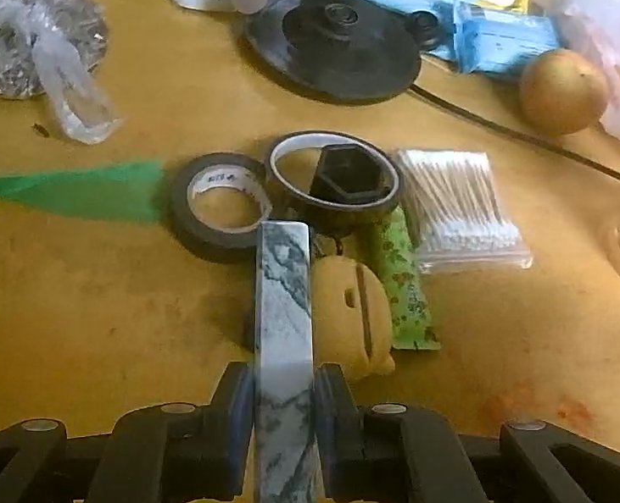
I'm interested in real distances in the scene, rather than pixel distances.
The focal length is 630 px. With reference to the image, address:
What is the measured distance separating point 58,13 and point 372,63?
0.752ft

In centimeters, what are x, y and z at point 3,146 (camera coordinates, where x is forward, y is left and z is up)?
(35.4, 18.9, 6.5)

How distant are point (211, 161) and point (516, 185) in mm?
223

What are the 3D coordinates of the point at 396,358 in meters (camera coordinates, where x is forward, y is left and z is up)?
(0.340, -0.047, -0.059)

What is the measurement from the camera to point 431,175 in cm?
39.5

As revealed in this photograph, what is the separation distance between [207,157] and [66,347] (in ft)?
0.457

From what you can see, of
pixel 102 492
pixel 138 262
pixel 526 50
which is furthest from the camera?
pixel 526 50

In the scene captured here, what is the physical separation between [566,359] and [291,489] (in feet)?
0.988

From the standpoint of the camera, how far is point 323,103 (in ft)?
1.446

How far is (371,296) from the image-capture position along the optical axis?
0.317 meters

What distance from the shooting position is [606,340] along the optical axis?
386mm

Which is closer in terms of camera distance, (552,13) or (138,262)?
(138,262)

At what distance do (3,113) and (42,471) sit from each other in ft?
1.154

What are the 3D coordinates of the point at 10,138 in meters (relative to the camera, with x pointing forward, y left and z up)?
(0.359, 0.186, 0.070)

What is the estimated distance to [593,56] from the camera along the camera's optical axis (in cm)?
49.7

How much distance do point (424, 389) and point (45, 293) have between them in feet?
0.684

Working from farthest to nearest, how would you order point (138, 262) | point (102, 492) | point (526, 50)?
point (526, 50), point (138, 262), point (102, 492)

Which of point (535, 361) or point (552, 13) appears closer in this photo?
point (535, 361)

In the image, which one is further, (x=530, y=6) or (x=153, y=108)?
(x=530, y=6)

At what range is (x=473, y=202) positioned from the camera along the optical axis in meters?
0.394

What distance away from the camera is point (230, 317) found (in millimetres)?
331

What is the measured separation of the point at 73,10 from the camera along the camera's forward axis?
40.6 cm

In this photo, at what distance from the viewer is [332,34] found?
1.485 ft
